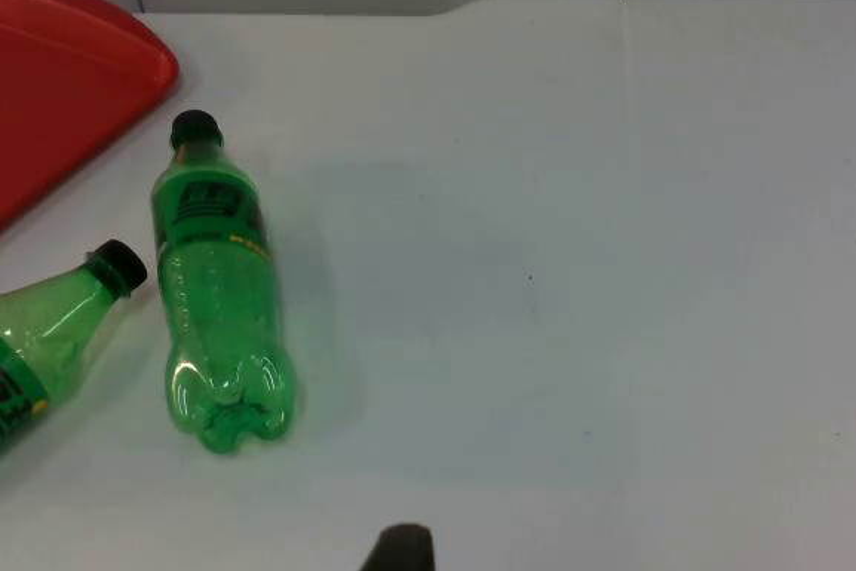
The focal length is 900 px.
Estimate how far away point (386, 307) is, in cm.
51.7
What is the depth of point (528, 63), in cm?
67.1
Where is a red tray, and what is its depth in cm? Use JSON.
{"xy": [83, 68], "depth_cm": 66.6}
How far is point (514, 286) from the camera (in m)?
0.53
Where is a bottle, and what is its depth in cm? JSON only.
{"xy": [229, 373], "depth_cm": 43.6}
